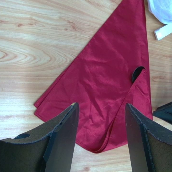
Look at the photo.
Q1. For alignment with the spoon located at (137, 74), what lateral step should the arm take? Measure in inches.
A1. Right 4.0 inches.

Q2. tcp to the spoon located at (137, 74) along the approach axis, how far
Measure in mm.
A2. 239 millimeters.

